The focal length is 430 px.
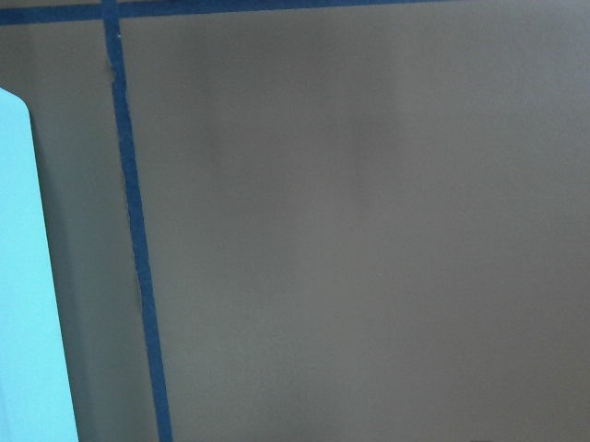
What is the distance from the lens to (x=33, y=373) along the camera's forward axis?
244 millimetres

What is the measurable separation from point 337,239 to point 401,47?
146 millimetres

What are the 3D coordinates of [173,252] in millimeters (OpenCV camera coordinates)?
(-87, 24, 305)

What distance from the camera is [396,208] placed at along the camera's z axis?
0.32 meters

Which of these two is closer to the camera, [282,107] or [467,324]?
[282,107]

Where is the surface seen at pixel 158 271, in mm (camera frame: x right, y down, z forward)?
(-99, 37, 305)

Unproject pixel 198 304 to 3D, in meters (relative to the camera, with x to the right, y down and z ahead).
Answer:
(-0.071, 0.062, 0.311)

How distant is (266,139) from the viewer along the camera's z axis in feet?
0.99

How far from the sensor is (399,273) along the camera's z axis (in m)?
0.33

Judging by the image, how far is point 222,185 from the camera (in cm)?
30.3

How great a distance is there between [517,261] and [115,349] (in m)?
0.31

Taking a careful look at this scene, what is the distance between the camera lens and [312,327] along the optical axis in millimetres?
322

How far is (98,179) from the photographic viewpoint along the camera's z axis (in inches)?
11.55

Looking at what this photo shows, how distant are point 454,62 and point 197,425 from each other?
1.086ft

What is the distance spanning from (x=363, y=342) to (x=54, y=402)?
0.701 ft

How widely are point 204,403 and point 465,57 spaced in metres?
0.32

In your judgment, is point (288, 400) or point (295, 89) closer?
point (295, 89)

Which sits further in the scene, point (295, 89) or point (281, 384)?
point (281, 384)

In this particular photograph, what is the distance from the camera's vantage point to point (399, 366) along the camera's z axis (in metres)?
0.33

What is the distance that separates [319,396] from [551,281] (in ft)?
0.67

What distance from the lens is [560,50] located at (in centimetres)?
31.9
